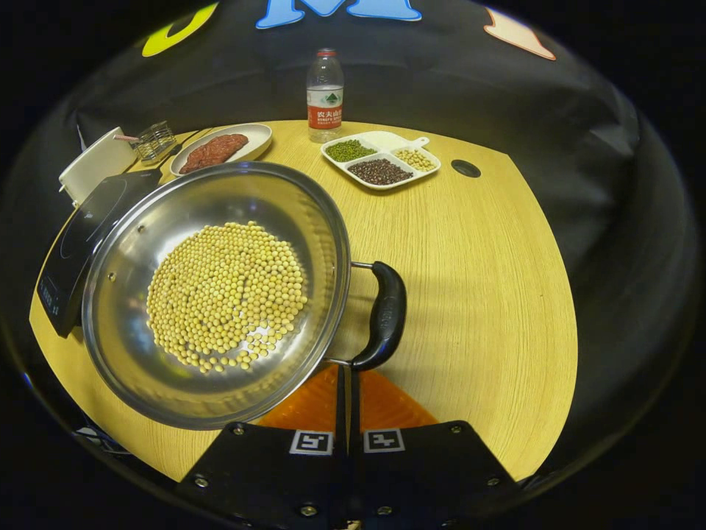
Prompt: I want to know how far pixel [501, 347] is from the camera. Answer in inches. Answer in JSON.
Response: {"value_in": 7.3}

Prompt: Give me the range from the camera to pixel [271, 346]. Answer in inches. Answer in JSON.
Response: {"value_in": 6.8}

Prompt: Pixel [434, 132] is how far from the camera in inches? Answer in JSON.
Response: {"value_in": 17.2}

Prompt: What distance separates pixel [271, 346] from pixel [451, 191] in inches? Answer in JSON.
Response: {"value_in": 12.6}

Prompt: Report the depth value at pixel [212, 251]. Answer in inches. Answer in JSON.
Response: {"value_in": 8.7}

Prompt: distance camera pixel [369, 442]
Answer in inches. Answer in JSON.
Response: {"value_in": 2.4}

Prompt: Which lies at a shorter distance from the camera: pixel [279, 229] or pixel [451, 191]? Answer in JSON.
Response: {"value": "pixel [279, 229]"}

